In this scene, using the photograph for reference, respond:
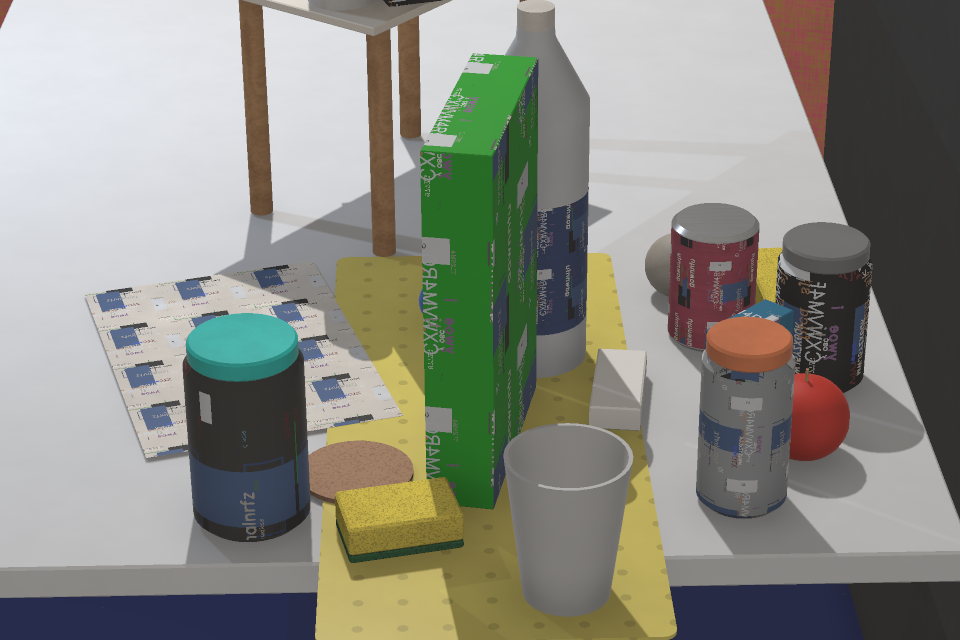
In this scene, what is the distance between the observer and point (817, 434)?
5.836ft

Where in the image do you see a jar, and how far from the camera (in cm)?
[827, 299], 185.7 cm

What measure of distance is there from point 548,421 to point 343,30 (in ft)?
3.02

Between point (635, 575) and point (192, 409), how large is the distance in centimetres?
34.2

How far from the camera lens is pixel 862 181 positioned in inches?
123.53

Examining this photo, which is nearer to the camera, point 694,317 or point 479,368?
point 479,368

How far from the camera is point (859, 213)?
3.16 metres

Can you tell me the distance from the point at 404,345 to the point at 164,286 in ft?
0.81

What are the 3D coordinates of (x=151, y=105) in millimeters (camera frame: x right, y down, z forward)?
(-350, -228, 2465)

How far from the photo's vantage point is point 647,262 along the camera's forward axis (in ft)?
6.72

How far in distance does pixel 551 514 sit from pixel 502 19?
1211 mm

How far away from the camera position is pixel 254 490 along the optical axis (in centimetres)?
169.1

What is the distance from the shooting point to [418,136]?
7.804 ft

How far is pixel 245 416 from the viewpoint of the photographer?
1661 mm

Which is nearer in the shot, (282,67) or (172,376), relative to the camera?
(172,376)

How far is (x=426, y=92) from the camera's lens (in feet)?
8.18

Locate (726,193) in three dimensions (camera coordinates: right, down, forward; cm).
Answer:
(24.0, -12.3, 225.9)
